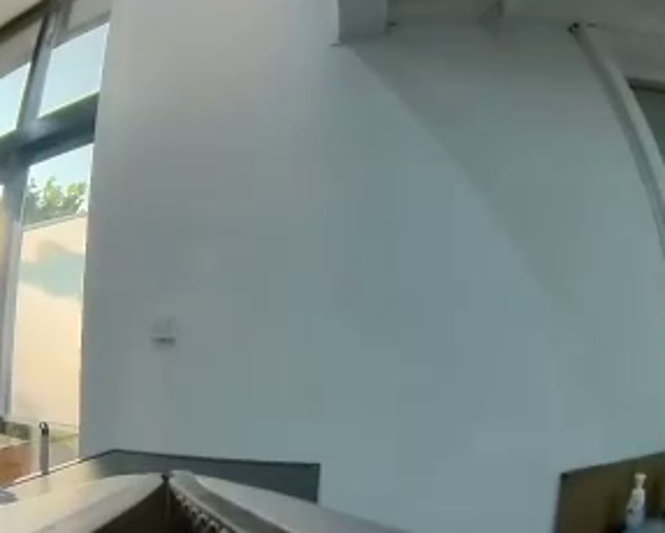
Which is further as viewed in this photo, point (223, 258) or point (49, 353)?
point (49, 353)

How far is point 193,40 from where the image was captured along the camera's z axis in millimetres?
1512

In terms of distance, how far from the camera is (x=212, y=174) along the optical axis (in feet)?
4.331

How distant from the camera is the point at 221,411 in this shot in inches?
43.33

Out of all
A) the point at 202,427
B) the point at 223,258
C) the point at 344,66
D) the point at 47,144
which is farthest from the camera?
the point at 47,144

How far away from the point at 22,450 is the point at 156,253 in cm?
117.2

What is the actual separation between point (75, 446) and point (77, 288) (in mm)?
885

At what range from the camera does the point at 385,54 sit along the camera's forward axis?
1.457 metres

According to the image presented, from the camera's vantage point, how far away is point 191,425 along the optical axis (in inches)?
42.56

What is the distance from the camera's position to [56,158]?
1813 millimetres

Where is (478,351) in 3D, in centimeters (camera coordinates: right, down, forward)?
(47.8, 25.6, 117.5)

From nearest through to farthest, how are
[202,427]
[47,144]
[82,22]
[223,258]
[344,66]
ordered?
[202,427] → [223,258] → [344,66] → [47,144] → [82,22]

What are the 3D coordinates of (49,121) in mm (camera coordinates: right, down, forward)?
(-1787, -1081, 1772)

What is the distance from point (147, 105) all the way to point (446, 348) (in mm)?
1582

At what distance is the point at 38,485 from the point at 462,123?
1705mm

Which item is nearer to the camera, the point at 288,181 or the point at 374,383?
the point at 374,383

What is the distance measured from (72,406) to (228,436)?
3.493 ft

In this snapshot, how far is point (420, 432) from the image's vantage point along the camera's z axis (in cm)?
110.8

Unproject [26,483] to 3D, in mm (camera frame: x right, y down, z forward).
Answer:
(-571, 447, 432)

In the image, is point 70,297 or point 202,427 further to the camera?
point 70,297

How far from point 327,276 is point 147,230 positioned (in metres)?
0.731

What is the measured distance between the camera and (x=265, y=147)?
134.8cm

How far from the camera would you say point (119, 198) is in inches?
51.16
